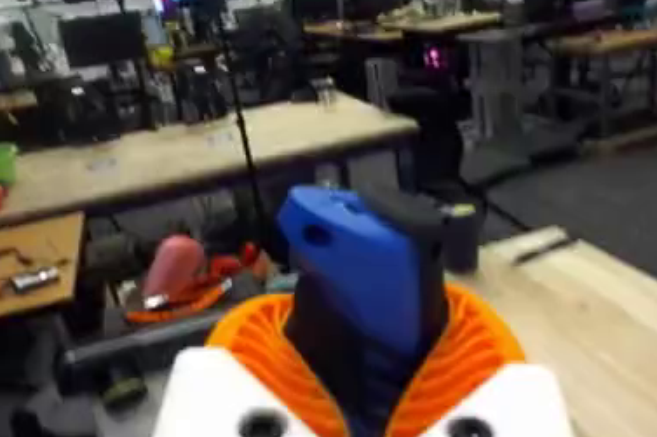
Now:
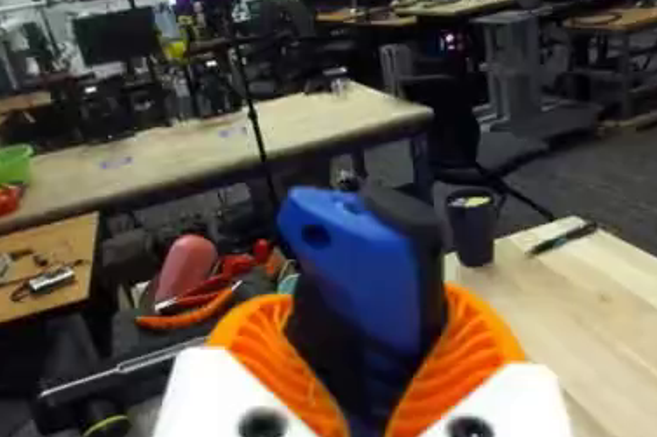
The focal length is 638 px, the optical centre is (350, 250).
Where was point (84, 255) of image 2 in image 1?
[68, 254]
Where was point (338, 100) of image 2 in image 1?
[325, 109]
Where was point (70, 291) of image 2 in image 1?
[54, 289]
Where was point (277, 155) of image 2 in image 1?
[264, 162]
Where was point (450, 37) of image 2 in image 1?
[435, 53]
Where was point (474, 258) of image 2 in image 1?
[460, 265]
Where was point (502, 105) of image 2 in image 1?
[485, 121]
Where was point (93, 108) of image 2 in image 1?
[78, 110]
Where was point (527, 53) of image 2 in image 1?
[510, 71]
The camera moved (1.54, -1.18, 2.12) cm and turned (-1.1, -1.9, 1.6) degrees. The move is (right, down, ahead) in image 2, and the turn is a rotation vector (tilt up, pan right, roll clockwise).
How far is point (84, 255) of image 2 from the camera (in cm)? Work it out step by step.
In image 1: (68, 254)
Lens distortion: small
Without the rotation = (68, 254) rotated by (1.1, 1.9, -1.6) degrees = (93, 249)
Shift in x = 93 - 84 = 9 px, too small to triangulate
Estimated depth: about 161.8 cm
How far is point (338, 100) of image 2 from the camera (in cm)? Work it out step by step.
In image 1: (325, 109)
Lens distortion: small
Without the rotation = (325, 109) rotated by (1.1, 1.9, -1.6) degrees = (342, 97)
Shift in x = 342 - 338 = 4 px, too small to triangulate
Estimated depth: about 284.7 cm
